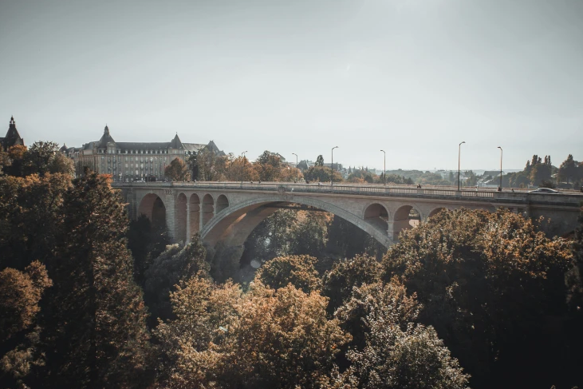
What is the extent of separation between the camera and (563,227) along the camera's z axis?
2229 centimetres

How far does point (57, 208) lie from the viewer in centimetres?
3516

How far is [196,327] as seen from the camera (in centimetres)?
2418

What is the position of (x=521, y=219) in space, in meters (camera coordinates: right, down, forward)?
(12.60, 1.37, 21.67)

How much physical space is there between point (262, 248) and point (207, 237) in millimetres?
12554

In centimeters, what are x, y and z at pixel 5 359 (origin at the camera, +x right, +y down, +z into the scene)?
(-1640, 946, 2213)

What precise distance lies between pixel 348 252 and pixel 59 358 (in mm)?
47947

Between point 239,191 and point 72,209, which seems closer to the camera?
point 72,209

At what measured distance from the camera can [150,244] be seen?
183ft

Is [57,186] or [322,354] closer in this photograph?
[322,354]

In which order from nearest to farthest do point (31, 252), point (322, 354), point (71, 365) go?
point (322, 354)
point (71, 365)
point (31, 252)

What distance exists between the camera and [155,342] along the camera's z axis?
34.1m

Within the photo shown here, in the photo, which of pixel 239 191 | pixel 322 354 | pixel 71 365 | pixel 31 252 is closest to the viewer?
pixel 322 354

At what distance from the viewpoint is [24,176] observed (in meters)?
47.5

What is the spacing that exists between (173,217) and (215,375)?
44530 mm

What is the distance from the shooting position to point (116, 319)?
923 inches

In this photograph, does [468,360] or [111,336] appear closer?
[468,360]

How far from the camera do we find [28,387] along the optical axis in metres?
20.3

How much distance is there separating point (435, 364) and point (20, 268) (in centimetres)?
3370

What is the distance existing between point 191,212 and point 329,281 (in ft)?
118

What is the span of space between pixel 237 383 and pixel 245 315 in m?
2.81

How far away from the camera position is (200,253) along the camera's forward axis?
38.8m

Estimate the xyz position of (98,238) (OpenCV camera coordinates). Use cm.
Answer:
(-1226, 279, 2468)
